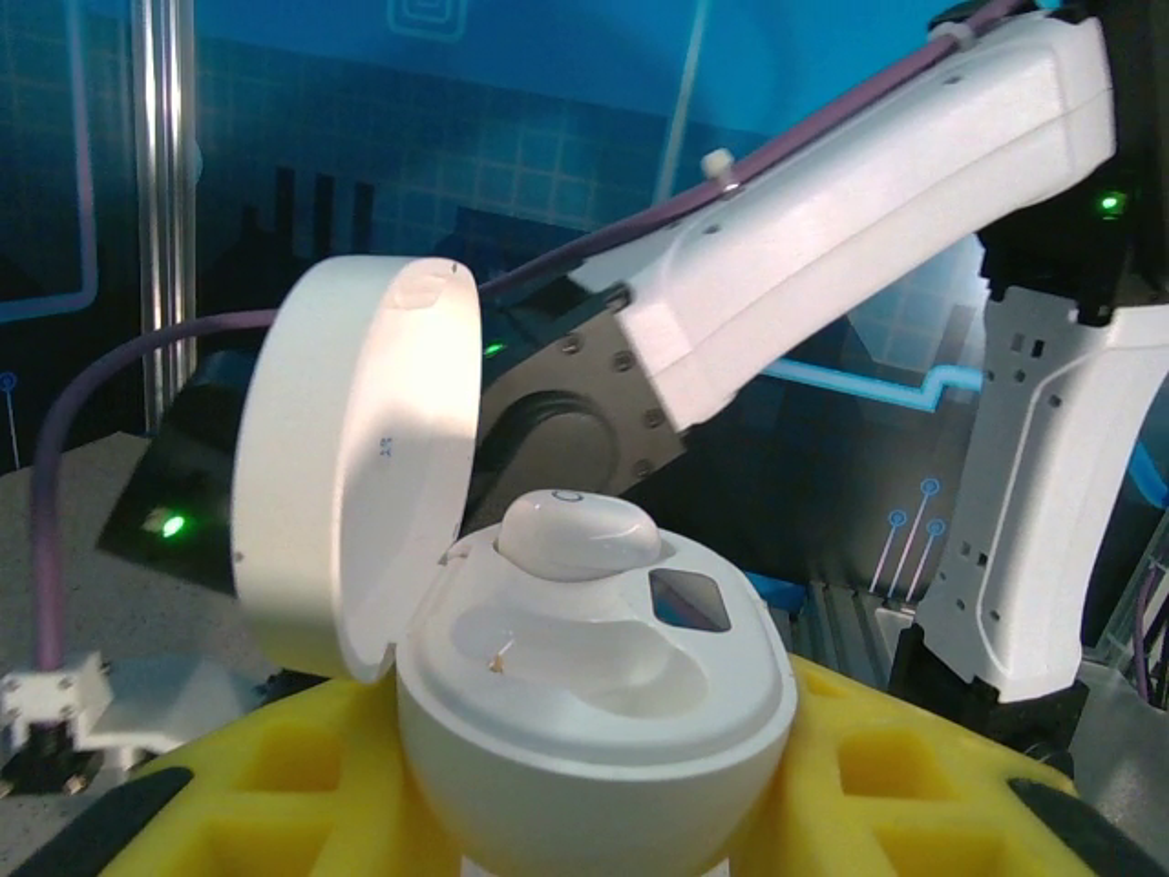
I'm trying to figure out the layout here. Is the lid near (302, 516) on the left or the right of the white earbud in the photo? Left
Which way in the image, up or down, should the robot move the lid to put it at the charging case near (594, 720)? Down
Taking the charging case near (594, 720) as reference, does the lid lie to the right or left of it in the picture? Left
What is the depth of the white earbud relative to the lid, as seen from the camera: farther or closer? Farther
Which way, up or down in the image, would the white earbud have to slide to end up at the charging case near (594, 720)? Down
